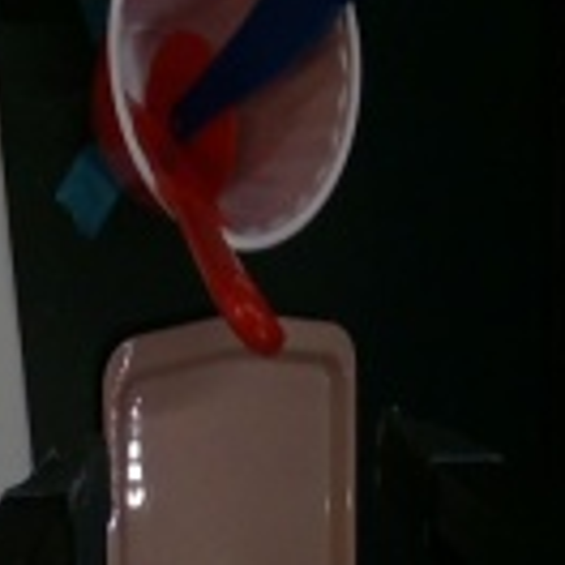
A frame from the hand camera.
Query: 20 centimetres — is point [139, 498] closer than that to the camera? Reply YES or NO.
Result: NO
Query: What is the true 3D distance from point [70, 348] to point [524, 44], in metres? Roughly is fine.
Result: About 0.33 metres, straight-line.
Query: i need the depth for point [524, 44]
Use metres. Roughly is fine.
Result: Somewhere near 0.47 metres.
